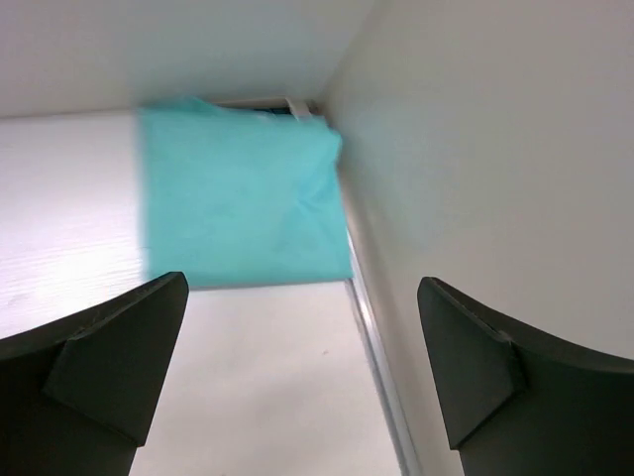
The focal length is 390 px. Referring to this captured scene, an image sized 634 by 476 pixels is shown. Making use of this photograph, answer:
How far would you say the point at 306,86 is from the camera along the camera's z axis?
50.3cm

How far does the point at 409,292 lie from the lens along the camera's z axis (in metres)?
0.448

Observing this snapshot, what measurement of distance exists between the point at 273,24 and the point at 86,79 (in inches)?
7.35

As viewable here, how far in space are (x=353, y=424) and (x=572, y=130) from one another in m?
0.364

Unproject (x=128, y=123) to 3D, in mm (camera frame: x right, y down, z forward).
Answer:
(-216, -138, 440)

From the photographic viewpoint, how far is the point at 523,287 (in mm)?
307

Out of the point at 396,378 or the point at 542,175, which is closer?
the point at 542,175

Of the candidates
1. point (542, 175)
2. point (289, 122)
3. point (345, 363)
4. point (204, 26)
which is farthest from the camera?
point (289, 122)

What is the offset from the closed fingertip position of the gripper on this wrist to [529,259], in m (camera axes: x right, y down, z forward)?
(0.167, -0.005, 0.142)

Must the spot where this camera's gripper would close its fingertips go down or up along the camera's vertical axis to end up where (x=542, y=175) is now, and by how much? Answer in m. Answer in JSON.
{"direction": "up", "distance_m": 0.065}

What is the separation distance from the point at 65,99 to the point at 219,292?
0.814 feet

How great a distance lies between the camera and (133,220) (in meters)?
0.418

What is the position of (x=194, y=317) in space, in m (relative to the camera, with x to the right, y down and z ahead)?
(-0.131, 0.079, 0.415)

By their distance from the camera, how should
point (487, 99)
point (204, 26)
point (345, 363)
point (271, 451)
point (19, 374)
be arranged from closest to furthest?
point (19, 374), point (487, 99), point (204, 26), point (271, 451), point (345, 363)

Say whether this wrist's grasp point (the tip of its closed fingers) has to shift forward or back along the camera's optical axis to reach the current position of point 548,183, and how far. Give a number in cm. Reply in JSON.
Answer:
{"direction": "forward", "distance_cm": 11.6}

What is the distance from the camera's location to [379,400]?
462 millimetres

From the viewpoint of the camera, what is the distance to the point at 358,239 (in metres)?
0.508

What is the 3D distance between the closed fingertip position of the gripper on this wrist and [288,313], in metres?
0.309

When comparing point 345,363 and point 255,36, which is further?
point 345,363

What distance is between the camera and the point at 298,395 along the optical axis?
1.414 feet

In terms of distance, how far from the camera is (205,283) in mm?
429

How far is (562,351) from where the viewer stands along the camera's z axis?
0.079 metres

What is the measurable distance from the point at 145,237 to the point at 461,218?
12.75 inches

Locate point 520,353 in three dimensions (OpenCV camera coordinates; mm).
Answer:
(42, 22, 79)

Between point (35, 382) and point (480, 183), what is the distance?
1.043ft

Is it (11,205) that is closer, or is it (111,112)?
(11,205)

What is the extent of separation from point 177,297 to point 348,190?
403mm
